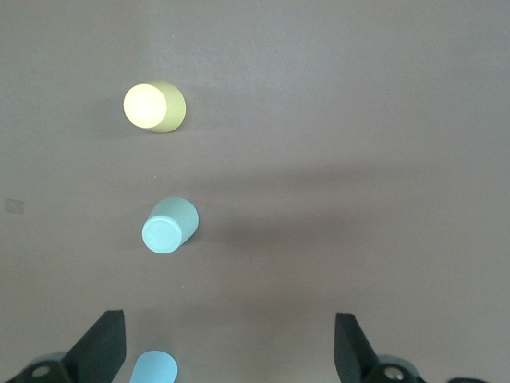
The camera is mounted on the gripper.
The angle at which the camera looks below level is 79°.
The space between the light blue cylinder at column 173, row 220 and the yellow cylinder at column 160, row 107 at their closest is 103 millimeters.
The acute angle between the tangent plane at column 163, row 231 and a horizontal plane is 1°.
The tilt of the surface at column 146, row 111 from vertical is 86°.
